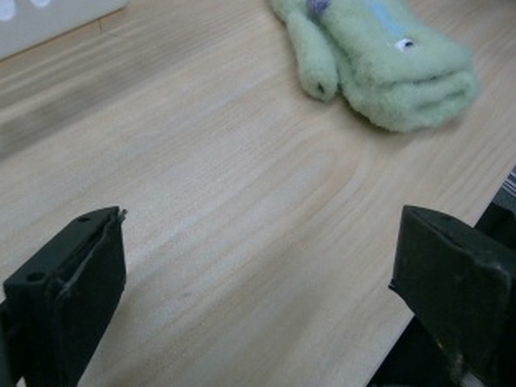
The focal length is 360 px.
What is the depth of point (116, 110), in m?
0.14
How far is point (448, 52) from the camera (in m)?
0.17
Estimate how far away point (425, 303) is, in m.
0.08
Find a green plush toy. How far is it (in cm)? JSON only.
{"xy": [370, 53], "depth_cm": 15.4}
